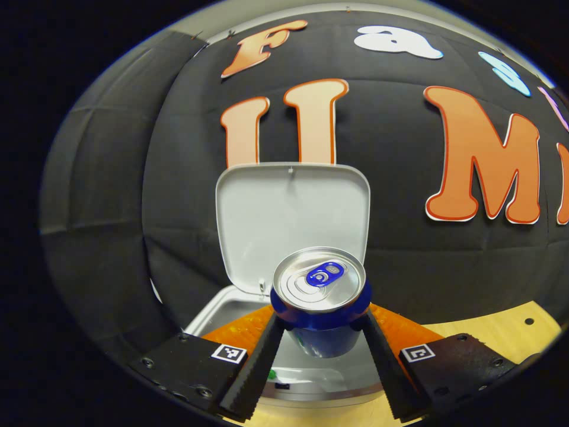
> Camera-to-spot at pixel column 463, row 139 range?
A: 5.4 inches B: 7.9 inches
B: 7.9 inches
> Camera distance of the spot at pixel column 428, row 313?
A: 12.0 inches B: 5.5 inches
A: 12.0 inches
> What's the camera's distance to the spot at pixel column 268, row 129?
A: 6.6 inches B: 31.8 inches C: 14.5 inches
C: 14.5 inches
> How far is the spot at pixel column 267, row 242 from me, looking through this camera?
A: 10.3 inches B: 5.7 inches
A: 10.3 inches
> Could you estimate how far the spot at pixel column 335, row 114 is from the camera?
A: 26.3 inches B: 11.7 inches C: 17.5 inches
B: 11.7 inches
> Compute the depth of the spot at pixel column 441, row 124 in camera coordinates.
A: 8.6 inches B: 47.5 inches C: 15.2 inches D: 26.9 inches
A: 8.6 inches
